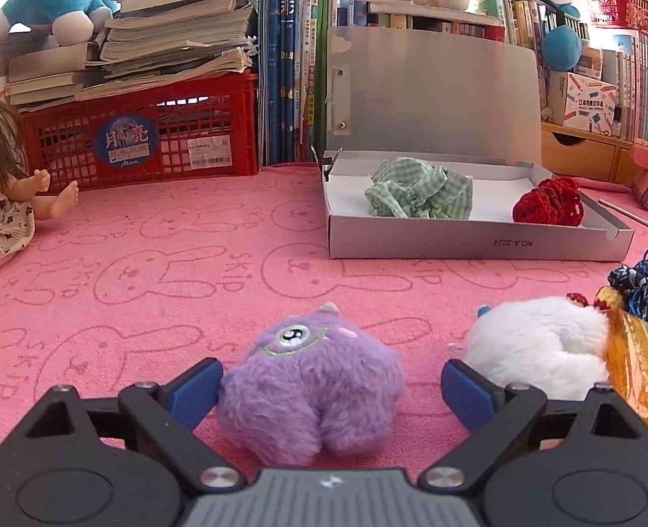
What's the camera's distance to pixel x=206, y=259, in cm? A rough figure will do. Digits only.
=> 31
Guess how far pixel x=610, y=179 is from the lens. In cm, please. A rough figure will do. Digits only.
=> 55
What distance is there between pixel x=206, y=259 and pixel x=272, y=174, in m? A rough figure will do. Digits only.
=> 0.25
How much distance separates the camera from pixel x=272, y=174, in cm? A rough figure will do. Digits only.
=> 53
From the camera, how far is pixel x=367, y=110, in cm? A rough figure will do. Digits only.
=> 51
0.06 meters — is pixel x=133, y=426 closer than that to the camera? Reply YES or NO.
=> NO
